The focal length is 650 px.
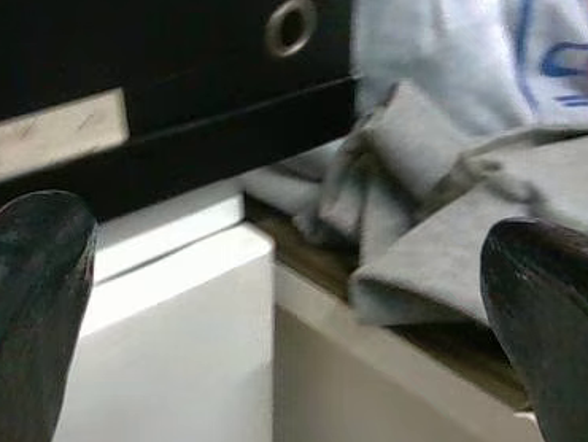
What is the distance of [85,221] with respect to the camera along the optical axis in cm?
9.2

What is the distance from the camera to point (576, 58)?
40.4 cm

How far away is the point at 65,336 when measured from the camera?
8.3 centimetres

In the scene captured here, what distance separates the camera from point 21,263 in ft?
0.235

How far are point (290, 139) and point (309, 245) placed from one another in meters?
0.055

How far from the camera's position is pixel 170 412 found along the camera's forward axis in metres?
0.331

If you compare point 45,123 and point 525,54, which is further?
point 525,54

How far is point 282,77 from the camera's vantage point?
0.310 meters

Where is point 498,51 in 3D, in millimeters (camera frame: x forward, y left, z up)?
(381, -120, 100)

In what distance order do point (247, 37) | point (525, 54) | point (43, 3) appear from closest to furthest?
point (43, 3) → point (247, 37) → point (525, 54)

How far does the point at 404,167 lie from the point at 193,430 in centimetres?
18.2

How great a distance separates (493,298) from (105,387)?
23.0cm

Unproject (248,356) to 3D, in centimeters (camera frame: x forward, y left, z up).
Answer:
(34.8, 2.5, -7.3)

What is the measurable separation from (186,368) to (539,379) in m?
0.256

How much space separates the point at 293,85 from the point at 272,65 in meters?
0.018

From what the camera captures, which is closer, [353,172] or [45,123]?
[45,123]

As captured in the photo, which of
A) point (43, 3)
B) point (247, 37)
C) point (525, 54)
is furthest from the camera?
point (525, 54)

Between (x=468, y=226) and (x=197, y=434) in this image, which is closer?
(x=468, y=226)

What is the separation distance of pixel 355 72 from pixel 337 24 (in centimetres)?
3.1

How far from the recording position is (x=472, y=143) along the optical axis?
30.3cm

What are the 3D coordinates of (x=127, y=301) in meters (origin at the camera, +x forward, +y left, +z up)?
(0.283, 0.074, -0.036)

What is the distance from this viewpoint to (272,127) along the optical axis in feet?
1.025

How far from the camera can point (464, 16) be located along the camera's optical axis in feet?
1.225
